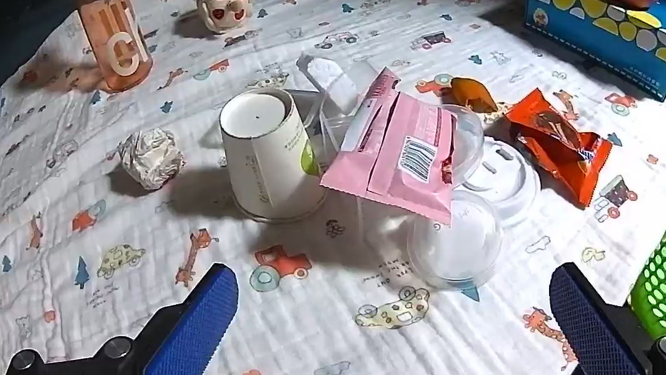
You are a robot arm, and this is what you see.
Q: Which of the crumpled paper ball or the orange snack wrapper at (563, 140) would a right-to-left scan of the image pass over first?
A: The orange snack wrapper.
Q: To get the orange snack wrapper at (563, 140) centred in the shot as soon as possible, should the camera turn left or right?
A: Right.
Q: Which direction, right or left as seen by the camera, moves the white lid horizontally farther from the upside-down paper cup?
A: Right.
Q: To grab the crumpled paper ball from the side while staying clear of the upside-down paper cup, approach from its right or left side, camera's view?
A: Left.
